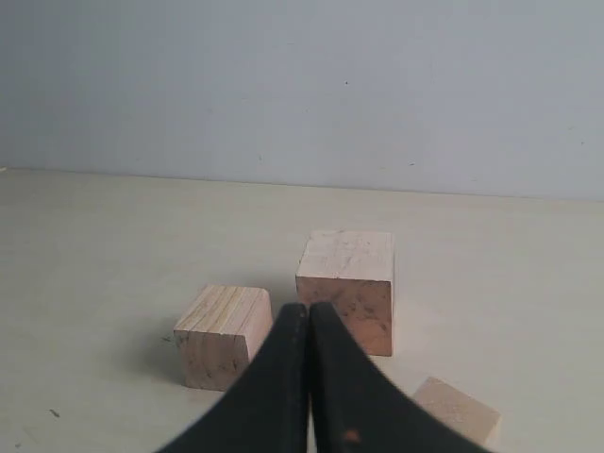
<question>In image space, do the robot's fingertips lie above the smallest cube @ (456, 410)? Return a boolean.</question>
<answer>true</answer>
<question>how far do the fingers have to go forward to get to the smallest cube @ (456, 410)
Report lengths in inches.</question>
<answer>approx. 4.9in</answer>
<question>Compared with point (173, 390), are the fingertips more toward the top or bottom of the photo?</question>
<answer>top</answer>
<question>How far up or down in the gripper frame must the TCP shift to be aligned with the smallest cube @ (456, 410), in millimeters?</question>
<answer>down by 143mm</answer>
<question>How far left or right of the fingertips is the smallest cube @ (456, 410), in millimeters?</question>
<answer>right by 95mm</answer>
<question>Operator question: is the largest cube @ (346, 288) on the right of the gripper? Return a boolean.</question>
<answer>true</answer>
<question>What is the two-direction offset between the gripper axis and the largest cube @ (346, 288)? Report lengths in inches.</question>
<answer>right by 1.5in; down by 4.7in</answer>
